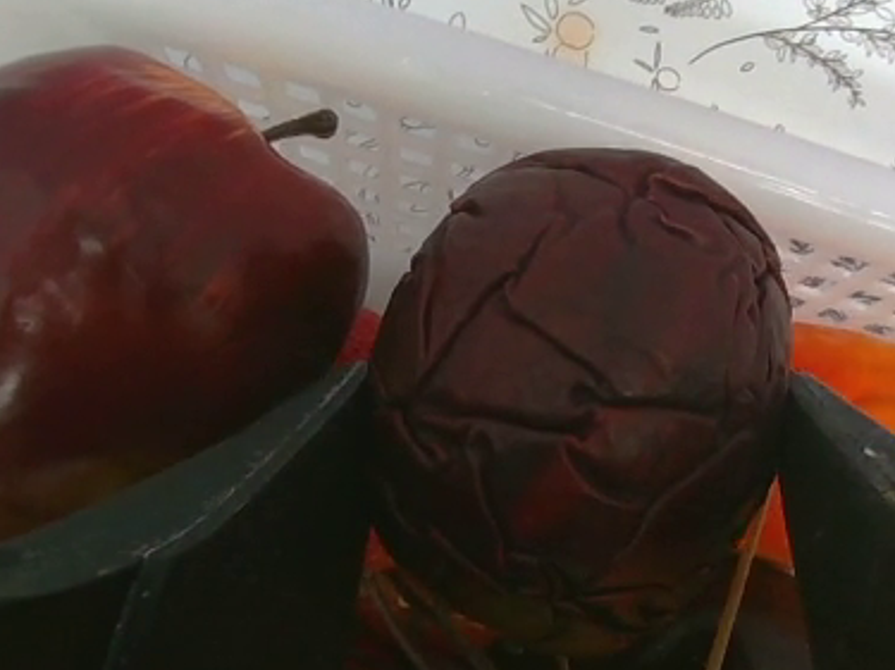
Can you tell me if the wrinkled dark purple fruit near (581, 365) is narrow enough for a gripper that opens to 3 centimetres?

No.

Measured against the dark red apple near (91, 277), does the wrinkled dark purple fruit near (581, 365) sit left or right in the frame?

Right.

